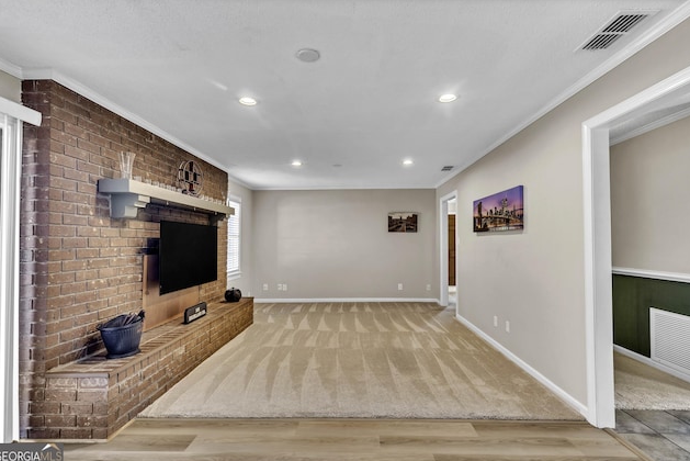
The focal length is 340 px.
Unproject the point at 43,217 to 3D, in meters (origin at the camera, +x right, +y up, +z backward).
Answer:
(-1.99, 0.08, -2.23)

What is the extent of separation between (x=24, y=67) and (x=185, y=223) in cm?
193

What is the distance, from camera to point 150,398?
2.64m

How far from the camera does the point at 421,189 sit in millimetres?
7152

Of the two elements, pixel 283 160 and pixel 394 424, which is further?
pixel 283 160

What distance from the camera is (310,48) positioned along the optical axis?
199 cm

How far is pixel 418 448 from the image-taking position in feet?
6.95

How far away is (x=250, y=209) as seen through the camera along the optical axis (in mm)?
7034

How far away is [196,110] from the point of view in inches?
116

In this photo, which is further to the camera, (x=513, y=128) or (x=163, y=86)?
(x=513, y=128)

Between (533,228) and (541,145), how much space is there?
759 millimetres

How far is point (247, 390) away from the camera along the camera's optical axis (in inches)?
114

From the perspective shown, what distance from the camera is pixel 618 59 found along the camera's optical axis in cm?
209

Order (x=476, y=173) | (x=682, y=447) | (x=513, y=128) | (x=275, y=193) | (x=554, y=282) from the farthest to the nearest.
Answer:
(x=275, y=193) → (x=476, y=173) → (x=513, y=128) → (x=554, y=282) → (x=682, y=447)

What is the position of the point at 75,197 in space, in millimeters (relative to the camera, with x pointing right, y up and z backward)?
(-1952, 242, -2437)

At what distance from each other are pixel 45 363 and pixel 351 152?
3475mm

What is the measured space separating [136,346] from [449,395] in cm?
253

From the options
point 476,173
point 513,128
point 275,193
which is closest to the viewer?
point 513,128

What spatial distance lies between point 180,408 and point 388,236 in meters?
5.18

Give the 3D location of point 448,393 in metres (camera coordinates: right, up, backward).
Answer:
(0.86, -1.37, -2.82)

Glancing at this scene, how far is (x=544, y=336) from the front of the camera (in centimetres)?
297

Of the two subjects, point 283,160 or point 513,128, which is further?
point 283,160

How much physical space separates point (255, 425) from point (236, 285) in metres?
3.95
